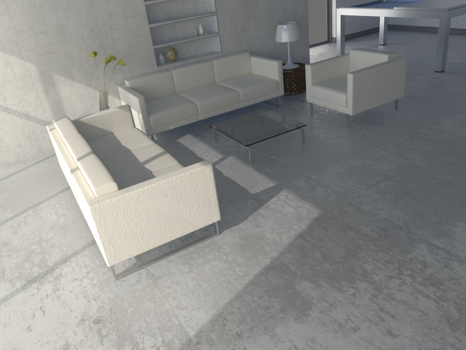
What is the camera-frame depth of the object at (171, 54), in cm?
521.4
